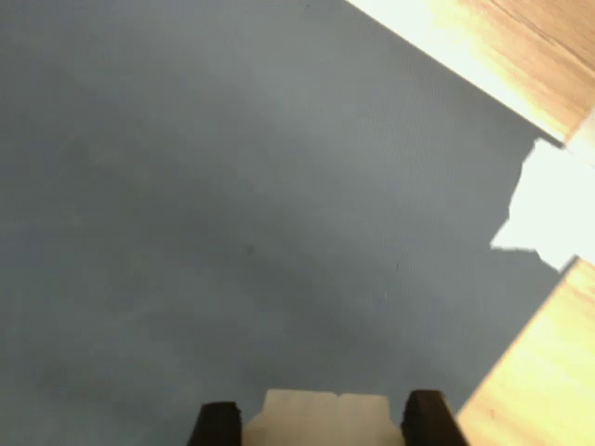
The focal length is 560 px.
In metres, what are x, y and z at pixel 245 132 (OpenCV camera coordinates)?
(-0.020, -0.034, 0.208)

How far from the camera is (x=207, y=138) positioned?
208 millimetres

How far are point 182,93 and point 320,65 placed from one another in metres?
0.050

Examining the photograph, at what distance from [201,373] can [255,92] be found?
0.115 metres

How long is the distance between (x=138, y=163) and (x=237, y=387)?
99 millimetres

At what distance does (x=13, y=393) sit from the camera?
23.2 centimetres

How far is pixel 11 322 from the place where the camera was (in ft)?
0.737

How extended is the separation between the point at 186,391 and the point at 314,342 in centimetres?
5.7

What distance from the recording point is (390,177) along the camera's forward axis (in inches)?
8.42

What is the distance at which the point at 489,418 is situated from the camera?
0.793ft

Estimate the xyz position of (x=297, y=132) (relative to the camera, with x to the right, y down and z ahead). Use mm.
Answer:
(0, -34, 209)

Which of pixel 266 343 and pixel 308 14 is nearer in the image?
pixel 308 14

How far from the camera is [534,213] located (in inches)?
8.62

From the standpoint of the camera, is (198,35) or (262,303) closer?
(198,35)

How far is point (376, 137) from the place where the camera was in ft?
0.689

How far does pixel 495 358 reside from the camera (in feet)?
0.768

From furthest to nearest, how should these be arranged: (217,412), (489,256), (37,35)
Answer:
(489,256) > (37,35) > (217,412)
